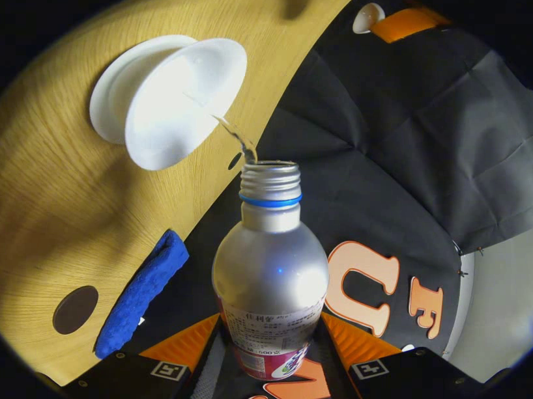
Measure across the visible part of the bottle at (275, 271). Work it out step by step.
Physical size ≈ 5.4 cm
Opposite edges: (212, 271), (328, 271)
Apparent size = 328 - 212 = 116 px
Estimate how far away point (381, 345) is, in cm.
8.1
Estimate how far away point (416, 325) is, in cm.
61.8
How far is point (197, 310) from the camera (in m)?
0.480
